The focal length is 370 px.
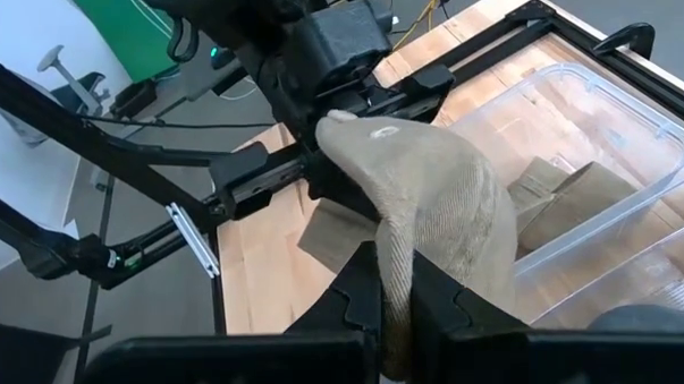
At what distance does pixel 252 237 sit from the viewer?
0.692 meters

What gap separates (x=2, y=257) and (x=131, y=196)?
1.102m

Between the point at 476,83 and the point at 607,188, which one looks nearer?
the point at 607,188

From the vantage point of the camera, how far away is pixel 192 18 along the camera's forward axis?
20.7 centimetres

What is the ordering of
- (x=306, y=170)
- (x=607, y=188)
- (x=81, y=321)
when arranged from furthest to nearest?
(x=81, y=321)
(x=607, y=188)
(x=306, y=170)

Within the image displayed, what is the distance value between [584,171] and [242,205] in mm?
315

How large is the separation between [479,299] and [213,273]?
683 mm

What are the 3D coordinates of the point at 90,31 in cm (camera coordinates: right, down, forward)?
(-205.9, -131.7, 304.2)

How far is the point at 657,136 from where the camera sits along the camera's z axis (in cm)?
33.4

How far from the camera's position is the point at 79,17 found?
2.961 meters

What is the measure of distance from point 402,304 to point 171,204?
0.672 metres

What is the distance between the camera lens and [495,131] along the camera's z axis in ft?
1.887

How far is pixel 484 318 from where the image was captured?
0.061 meters

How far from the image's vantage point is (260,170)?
0.220 meters

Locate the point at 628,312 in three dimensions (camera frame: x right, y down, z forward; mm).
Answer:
(303, 127, 374)

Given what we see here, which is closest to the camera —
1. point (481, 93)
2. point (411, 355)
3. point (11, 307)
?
point (411, 355)

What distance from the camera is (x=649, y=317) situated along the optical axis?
352 millimetres

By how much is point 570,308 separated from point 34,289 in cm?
324.5

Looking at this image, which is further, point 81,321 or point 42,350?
point 81,321

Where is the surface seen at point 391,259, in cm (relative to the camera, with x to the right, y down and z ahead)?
(1.1, 1.5, 8.1)

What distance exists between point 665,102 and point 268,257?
633 mm

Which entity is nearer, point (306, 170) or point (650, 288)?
point (306, 170)

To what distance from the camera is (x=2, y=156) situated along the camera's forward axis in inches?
101.17
